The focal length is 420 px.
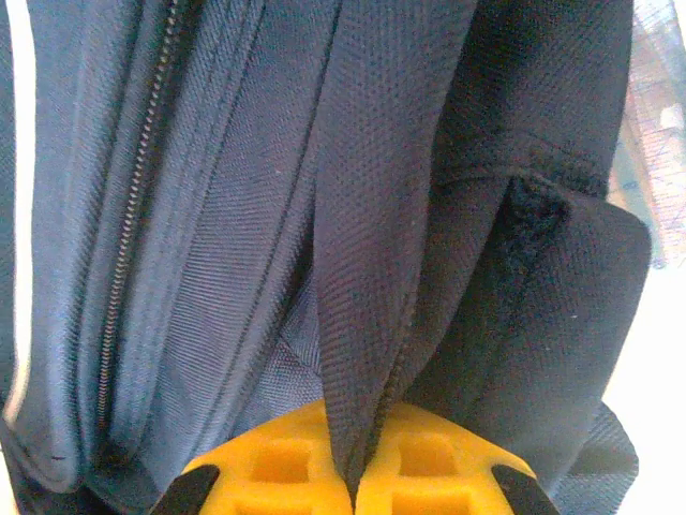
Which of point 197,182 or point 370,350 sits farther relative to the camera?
point 197,182

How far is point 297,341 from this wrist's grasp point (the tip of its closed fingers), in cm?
2.2

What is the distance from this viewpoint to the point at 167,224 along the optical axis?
4.29 inches

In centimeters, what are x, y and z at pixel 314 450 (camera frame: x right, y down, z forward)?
(-0.5, 3.1, 6.9)

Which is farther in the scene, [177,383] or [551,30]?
[177,383]

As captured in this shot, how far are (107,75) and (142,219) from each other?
3.5cm

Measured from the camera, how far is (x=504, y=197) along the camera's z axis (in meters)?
0.08

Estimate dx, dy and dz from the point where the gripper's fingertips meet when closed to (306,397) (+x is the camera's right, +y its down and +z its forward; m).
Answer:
(-0.011, -0.001, 0.011)

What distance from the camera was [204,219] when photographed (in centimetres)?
10.5

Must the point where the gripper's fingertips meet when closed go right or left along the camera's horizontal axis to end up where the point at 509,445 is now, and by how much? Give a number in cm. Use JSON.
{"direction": "right", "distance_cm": 3.3}

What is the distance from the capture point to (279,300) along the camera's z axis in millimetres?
97

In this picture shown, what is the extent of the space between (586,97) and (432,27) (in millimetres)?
37

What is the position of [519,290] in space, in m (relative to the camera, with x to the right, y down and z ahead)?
(0.035, 0.006, 0.084)

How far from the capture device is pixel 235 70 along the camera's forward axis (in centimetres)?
9.2

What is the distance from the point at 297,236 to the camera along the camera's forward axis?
0.09 metres

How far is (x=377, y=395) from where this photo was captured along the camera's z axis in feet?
0.23

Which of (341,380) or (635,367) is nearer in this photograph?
(341,380)

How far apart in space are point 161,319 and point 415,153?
0.09 meters

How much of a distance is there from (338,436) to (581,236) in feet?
0.19

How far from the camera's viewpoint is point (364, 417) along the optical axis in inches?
2.75

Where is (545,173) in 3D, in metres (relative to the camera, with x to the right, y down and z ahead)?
(0.038, -0.017, 0.078)

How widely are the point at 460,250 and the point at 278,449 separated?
0.05 m

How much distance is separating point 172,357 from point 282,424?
0.06 meters

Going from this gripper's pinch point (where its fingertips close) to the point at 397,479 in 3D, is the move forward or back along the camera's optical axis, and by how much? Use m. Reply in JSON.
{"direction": "back", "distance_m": 0.034}

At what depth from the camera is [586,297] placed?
8.0cm
